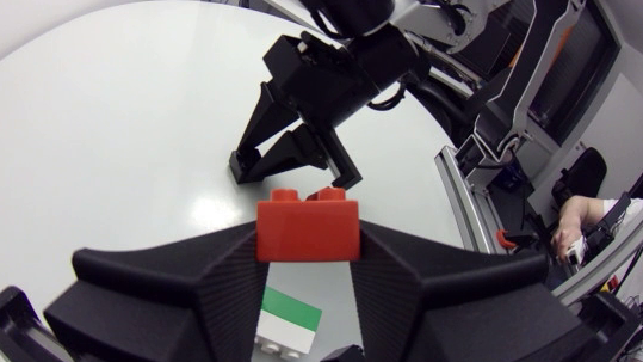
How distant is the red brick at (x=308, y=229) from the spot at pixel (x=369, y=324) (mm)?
roughly 36 mm
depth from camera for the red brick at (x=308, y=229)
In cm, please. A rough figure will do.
roughly 8 cm
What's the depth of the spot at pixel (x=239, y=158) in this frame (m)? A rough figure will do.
roughly 0.27 m
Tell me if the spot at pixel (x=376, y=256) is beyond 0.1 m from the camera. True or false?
false
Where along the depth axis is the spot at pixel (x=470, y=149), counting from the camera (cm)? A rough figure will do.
roughly 43 cm
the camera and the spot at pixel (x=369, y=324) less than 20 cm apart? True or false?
true
